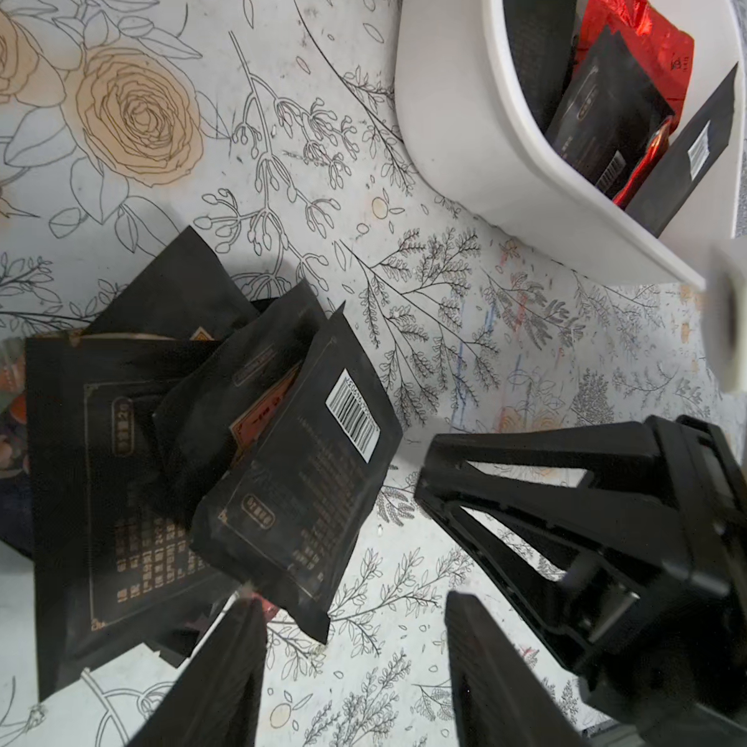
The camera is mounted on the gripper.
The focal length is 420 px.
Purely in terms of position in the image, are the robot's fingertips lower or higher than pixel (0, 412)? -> lower
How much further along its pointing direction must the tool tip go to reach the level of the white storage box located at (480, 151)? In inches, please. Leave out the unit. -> 4.7
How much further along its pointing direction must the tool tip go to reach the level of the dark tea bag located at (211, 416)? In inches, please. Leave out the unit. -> 1.5
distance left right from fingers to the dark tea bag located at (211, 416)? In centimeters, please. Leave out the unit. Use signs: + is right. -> -3.8
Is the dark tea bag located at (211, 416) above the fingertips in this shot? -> yes
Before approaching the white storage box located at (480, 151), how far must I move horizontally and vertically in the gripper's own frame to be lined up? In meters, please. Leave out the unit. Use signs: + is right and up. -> +0.051, +0.087
